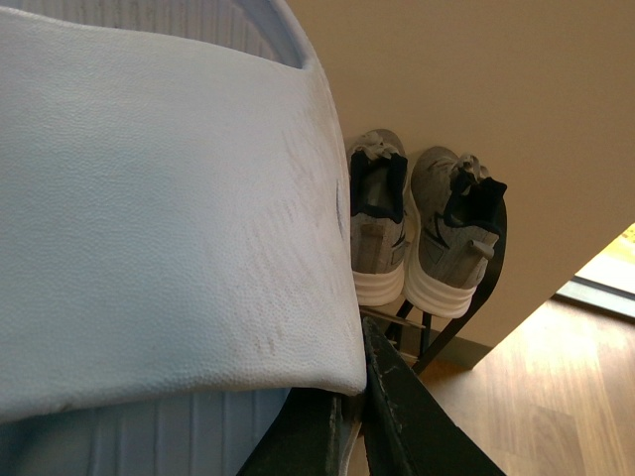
How far does the camera sit from the point at [565, 444] (millimeters)?
The camera is 832 mm from the point at [565, 444].
Please tell me the depth of the pale blue slide slipper at [160, 219] as seen from the camera. Use millimeters.
63 mm or so.
Which is the far one, the point at [121, 177] or the point at [360, 245]?
The point at [360, 245], by depth.
Please verify whether the lens is less than 500 mm from the point at [484, 233].
yes
Let me know whether the point at [297, 178] is farther from the camera than 32 mm.
yes
From where this photo was taken, how far away is the point at [586, 332] (millimeters)?
The depth is 1082 mm.
camera to the point at [324, 437] distance pls
Use millimeters.
The camera is 61 mm from the point at [324, 437].
Tell me how far it is between the pale blue slide slipper at [160, 219] and the point at [565, 444]. Use millimeters.
Approximately 1040 mm.
